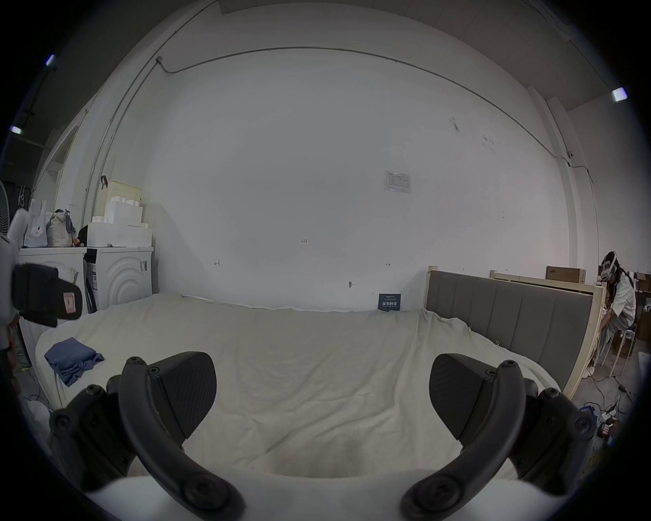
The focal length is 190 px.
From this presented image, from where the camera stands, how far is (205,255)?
127.0 cm

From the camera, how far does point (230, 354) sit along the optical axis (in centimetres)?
56.5

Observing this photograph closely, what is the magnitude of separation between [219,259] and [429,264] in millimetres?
1604

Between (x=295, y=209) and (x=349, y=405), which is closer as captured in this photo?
(x=349, y=405)

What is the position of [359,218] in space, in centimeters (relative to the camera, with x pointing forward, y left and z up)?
(133.4, -24.3, 30.3)

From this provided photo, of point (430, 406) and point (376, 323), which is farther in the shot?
point (376, 323)

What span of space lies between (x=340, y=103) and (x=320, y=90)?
240 mm

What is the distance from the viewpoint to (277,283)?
130.6 cm

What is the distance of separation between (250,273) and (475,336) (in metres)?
1.401

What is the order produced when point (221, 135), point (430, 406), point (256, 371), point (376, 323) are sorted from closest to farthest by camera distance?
point (430, 406), point (256, 371), point (376, 323), point (221, 135)

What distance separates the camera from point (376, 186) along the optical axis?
133.4 cm

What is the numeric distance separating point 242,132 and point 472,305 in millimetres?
1977

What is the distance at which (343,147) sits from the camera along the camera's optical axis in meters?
1.307

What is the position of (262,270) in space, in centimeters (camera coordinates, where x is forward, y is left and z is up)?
(129.8, 43.8, -7.0)

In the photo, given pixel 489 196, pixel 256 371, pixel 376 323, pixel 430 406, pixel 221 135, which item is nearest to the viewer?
pixel 430 406

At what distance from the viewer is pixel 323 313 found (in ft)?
3.778

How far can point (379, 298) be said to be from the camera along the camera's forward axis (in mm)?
1358

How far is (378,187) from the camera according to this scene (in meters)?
1.335

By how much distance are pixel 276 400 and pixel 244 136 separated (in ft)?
5.536

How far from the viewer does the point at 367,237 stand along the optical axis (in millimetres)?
1342

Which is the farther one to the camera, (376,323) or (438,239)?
(438,239)

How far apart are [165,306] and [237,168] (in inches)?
43.00

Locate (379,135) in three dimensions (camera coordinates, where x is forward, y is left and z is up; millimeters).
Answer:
(1321, -440, 1020)
